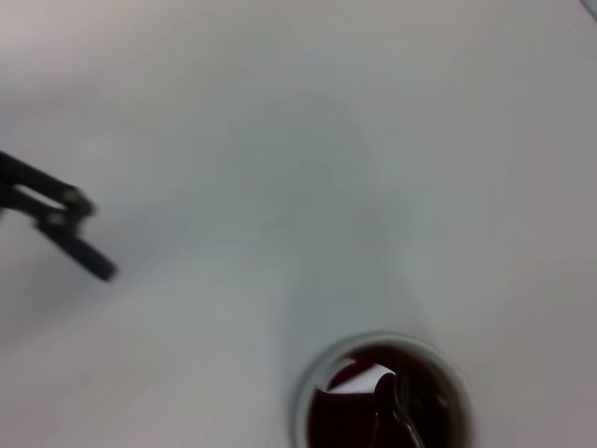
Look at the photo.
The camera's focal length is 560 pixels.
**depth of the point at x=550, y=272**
35.9 cm

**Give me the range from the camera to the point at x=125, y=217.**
37.6 cm

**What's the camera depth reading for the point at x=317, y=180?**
38.0 cm

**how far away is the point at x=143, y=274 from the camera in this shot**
36.5 cm

